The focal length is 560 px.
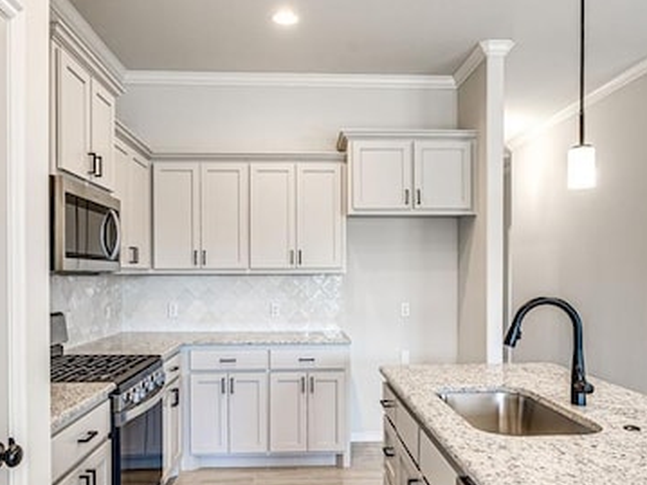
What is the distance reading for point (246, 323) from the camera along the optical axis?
4.44 metres

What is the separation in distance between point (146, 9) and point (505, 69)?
2.70 m

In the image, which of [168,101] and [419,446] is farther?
[168,101]

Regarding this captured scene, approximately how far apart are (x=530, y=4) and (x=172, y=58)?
8.27ft

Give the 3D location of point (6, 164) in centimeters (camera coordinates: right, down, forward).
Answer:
(-82, -20, 146)

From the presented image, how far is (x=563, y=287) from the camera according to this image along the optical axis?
219 inches

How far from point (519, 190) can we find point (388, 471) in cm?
508

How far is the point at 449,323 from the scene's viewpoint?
4549 millimetres

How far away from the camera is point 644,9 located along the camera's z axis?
3.55 meters

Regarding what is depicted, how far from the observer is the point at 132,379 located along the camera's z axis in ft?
8.01

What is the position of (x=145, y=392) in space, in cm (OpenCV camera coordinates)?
(-86, 73, 264)

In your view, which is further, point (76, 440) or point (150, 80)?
point (150, 80)

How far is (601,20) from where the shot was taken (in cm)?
369

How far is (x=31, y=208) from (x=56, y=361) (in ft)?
5.14

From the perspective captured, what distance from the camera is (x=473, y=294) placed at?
414 cm

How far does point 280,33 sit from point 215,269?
172 centimetres

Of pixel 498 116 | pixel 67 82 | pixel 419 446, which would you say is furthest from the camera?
pixel 498 116

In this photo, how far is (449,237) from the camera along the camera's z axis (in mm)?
4603

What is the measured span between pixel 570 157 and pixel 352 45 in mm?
2075

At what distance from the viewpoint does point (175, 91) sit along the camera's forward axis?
4618 mm

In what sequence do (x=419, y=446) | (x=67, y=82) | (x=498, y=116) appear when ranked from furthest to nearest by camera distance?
(x=498, y=116), (x=67, y=82), (x=419, y=446)

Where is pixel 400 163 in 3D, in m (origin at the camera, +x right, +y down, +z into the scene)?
(0.58, -0.58, 4.21)

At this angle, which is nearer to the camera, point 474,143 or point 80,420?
point 80,420
